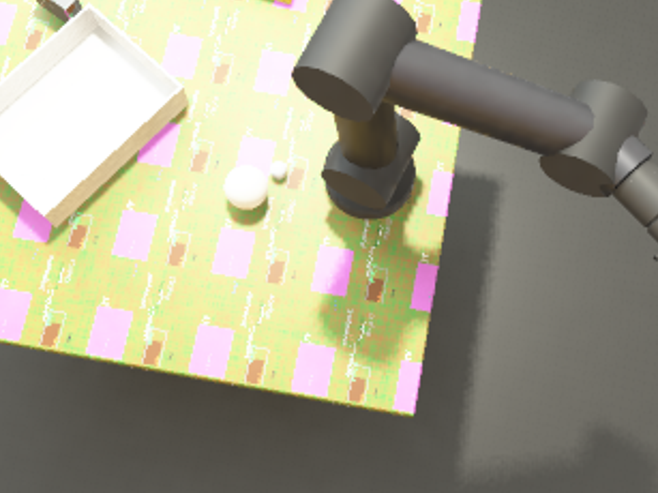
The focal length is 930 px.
What's the as-the-crow-flies distance from the bin at <71, 114> to the ball at <245, 187>? Reply in plain English.
The distance from the bin at <71, 114> to the ball at <245, 187> is 33 cm.
What distance separates the spot at pixel <408, 151> from the camera? Reply in plain English.
From the lens, the spot at pixel <408, 151> is about 136 cm away.
Given the spot at pixel <58, 449> and the bin at <71, 114>, return the one closer to the camera. Reply in plain English.
For the spot at pixel <58, 449> versus the bin at <71, 114>, closer to the camera is the bin at <71, 114>.
How far back from the lens is the ball at <245, 187>? Reply in plain English.
The estimated depth of the ball at <245, 187> from the camera is 141 cm.
